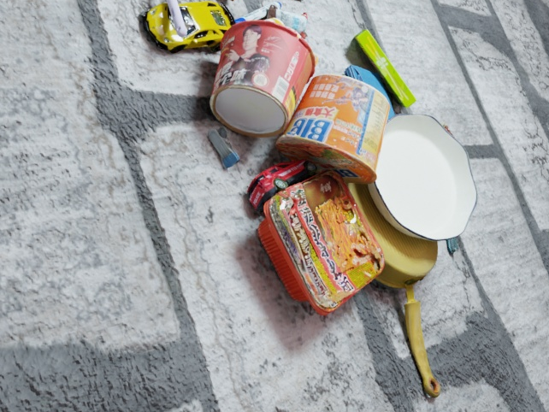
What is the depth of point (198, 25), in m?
1.062
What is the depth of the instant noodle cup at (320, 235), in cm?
104.6
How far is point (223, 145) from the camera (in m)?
1.027
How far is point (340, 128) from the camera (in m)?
1.053
